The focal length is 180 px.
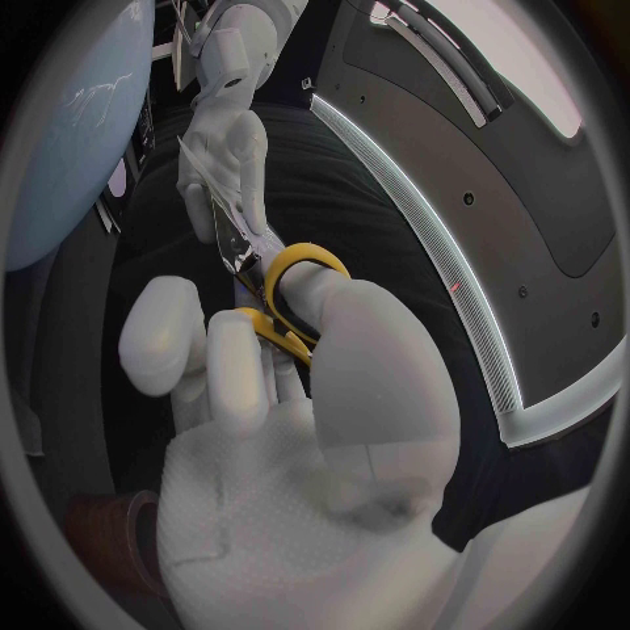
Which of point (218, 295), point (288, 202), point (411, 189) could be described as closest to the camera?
point (218, 295)

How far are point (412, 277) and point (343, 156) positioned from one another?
112.2 centimetres

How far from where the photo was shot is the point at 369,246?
1003 millimetres

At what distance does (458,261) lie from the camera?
1.039 metres

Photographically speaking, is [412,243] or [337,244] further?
[412,243]

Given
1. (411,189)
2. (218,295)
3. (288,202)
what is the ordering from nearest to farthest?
(218,295) → (288,202) → (411,189)

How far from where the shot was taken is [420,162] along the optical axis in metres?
1.052

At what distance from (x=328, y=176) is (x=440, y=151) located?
2.927ft

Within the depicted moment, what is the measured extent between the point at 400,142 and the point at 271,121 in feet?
4.013

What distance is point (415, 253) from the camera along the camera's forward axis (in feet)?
3.864

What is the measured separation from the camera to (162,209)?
0.623 metres

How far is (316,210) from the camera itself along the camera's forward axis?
0.960 meters

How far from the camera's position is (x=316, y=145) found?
1.339 m

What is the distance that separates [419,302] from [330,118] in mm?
1956

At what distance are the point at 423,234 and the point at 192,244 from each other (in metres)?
1.577

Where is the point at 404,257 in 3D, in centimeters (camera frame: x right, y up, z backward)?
(65.1, 31.7, -109.9)

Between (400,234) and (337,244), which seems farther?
(400,234)

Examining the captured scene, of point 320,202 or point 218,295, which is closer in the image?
point 218,295

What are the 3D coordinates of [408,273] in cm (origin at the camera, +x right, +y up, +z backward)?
(64.6, 21.9, -104.9)

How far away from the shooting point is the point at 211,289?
1.973 feet

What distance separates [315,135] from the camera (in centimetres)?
143.4

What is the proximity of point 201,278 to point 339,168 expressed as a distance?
1.279 m

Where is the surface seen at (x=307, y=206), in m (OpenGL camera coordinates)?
(-0.015, 0.499, -0.947)
